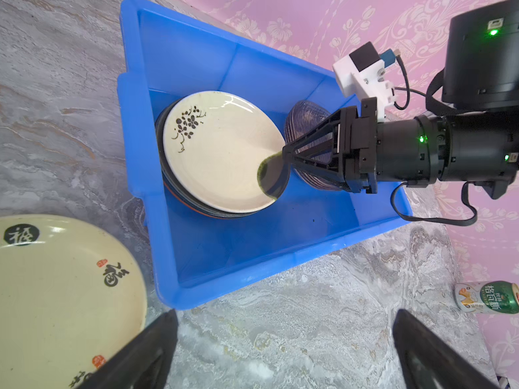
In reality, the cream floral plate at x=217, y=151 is 12.5 centimeters wide.
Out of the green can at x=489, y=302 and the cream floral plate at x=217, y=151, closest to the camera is the cream floral plate.
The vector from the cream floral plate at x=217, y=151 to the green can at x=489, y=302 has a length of 64.5 centimeters.
